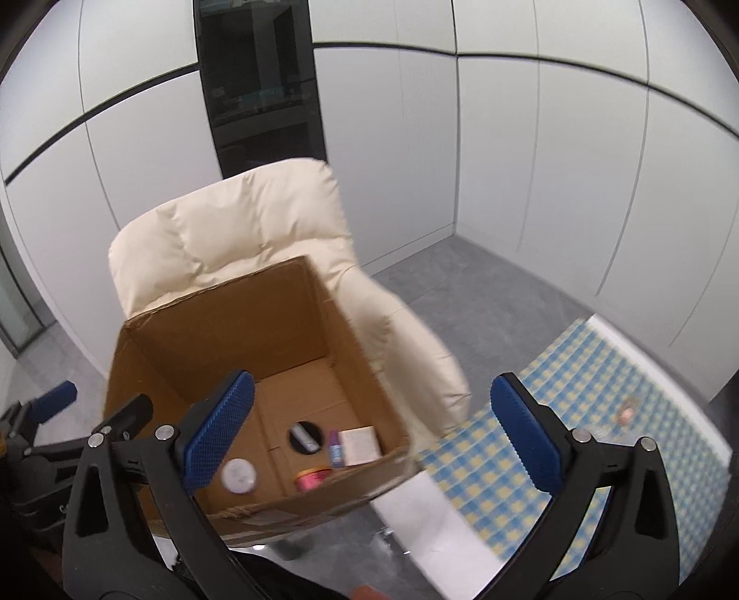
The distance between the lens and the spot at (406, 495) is 27.8 centimeters.
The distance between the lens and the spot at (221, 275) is 52.1 centimeters.
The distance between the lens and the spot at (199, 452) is 6.1 centimeters.
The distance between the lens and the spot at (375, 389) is 25.7 centimeters.
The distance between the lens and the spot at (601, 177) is 75.9 centimeters.
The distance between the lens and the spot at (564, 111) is 74.6 centimeters.
